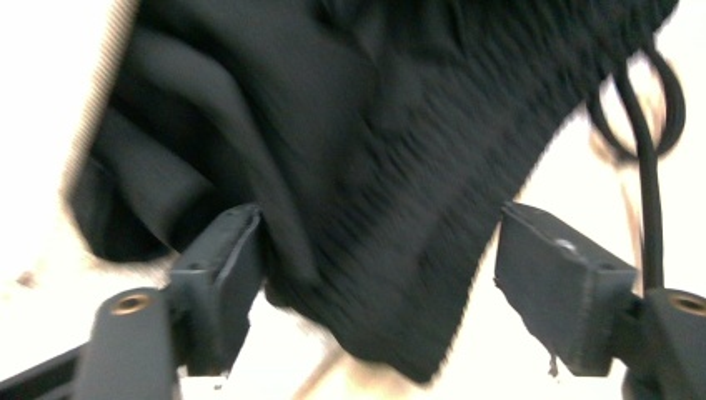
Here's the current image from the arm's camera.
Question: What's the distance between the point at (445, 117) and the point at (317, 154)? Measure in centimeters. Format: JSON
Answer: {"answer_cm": 5.6}

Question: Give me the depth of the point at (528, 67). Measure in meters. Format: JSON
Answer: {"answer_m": 0.143}

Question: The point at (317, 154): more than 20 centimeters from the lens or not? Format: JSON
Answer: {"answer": false}

